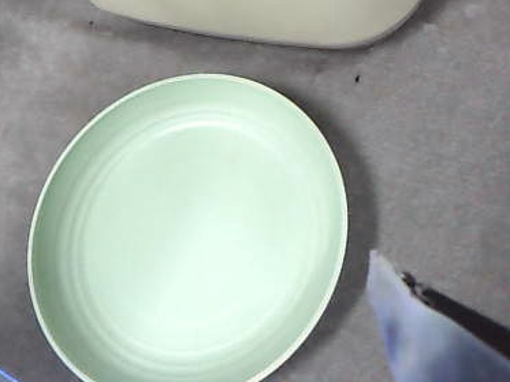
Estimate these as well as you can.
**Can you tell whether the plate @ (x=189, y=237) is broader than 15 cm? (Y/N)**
Y

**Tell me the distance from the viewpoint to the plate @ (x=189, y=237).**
Depth: 37.8 cm.

